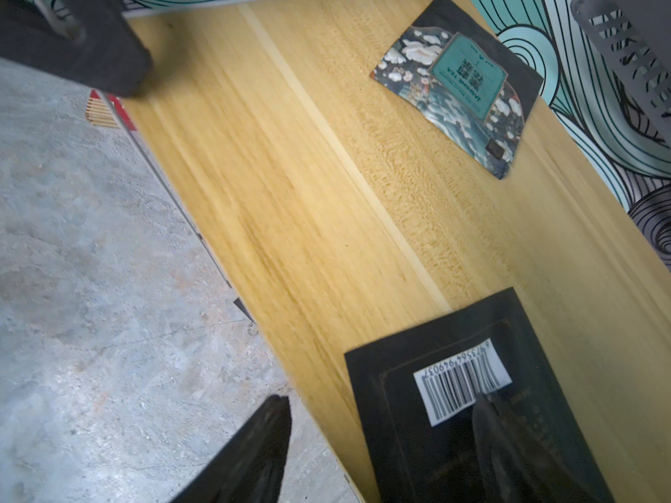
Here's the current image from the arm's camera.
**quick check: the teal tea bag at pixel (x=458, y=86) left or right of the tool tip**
I'm going with right.

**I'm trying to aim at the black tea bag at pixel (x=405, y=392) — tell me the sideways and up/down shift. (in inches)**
Move 0.4 inches to the right and 0.3 inches up to align with the black tea bag at pixel (x=405, y=392).

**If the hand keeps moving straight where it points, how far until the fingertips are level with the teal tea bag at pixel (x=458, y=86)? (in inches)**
Estimated 4.1 inches.

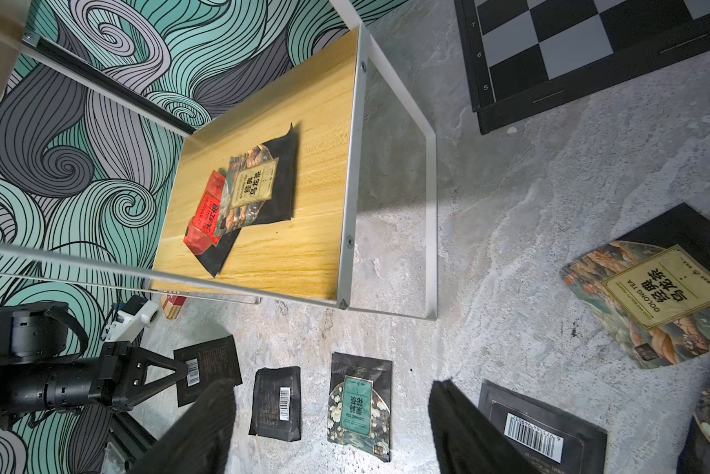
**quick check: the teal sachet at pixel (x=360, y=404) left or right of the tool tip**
I'm going with right.

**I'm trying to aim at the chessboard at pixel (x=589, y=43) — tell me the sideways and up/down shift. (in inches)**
Move 8.2 inches to the right and 4.7 inches up to align with the chessboard.

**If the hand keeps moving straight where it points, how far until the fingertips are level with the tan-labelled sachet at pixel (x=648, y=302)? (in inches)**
Estimated 3.6 inches.

